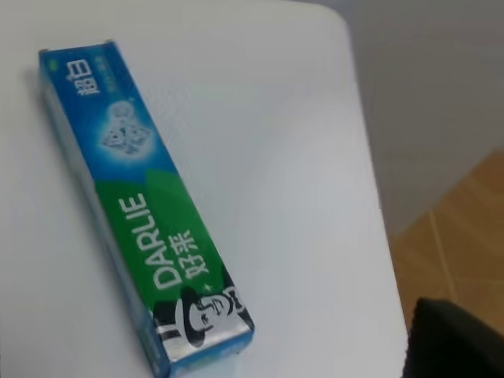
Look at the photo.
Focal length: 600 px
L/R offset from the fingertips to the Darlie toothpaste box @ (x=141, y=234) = Left by 26mm.
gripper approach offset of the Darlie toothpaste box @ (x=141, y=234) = 223mm.
